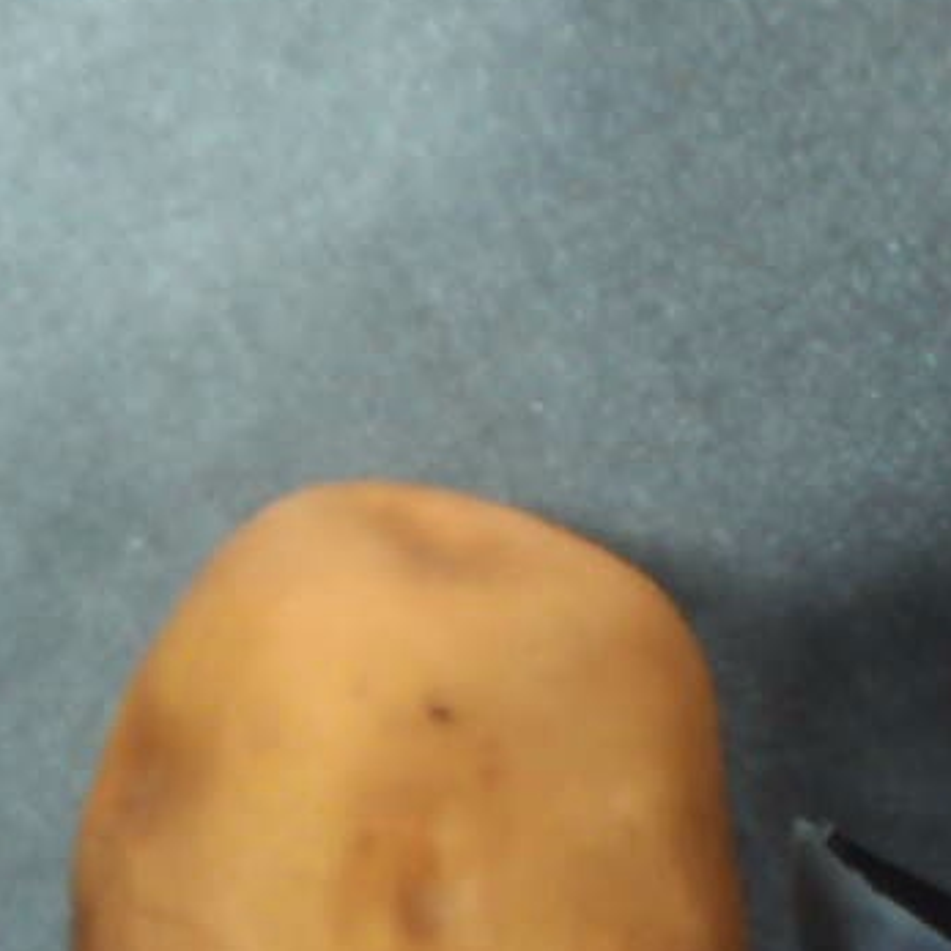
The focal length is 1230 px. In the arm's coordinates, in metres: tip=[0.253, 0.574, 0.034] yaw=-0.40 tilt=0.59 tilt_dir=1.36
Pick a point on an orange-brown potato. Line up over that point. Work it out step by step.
Orange-brown potato: pixel (406, 878)
Spot straight below the gripper: (387, 851)
Offset right in the picture ~ 0.006 m
Offset up in the picture ~ -0.003 m
Picture right, in the arm's axes = (cos(yaw), sin(yaw)) = (cos(-0.40), sin(-0.40)) = (0.921, -0.389)
Picture up, in the arm's axes = (-sin(yaw), cos(yaw)) = (0.389, 0.921)
Move = offset right * picture right + offset up * picture up = 0.006 * (0.921, -0.389) + (-0.003) * (0.389, 0.921) = (0.004, -0.005) m
Goal = tip + move = (0.253, 0.574) + (0.004, -0.005) = (0.257, 0.569) m
Distance to move = sqrt(0.004**2 + (-0.005)**2) = 0.006 m
Already lined up (within 0.02 m)? 0.006 < 0.02, so yes
